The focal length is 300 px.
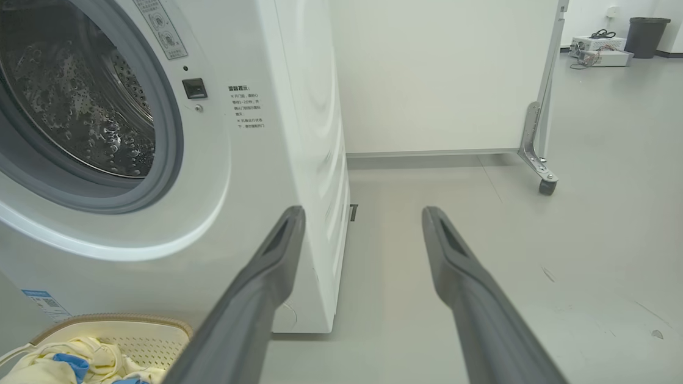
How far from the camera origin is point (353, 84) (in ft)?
2.974

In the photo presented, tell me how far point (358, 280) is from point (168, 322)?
14.77 inches

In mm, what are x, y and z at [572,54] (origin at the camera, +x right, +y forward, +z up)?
(1946, 2462, 1160)

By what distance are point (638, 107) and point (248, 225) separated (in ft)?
6.422

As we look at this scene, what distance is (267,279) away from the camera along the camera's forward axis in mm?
79

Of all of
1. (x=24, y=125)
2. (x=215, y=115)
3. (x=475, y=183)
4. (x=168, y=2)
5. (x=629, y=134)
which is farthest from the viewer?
(x=629, y=134)

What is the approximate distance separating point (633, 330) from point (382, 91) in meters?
0.807

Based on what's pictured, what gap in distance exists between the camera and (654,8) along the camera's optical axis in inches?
88.25

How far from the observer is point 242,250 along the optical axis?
43.1 centimetres

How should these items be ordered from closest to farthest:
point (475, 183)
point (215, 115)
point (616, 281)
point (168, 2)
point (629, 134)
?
point (168, 2)
point (215, 115)
point (616, 281)
point (475, 183)
point (629, 134)

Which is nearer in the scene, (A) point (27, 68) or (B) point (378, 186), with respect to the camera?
(A) point (27, 68)

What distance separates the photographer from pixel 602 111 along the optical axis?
1400 millimetres

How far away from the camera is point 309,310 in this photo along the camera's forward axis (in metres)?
0.498

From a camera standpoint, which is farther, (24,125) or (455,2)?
(455,2)

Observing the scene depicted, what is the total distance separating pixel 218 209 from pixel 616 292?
768 mm

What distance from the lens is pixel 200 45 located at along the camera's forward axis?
295mm

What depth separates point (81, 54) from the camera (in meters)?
0.627

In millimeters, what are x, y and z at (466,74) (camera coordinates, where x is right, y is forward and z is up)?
(360, 866, 340)

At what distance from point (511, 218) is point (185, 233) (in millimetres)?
783

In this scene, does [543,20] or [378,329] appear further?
[543,20]

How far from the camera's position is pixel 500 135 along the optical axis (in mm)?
955

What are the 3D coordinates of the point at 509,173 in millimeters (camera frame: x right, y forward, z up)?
(571, 1001, 63)

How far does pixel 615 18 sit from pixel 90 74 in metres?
3.482
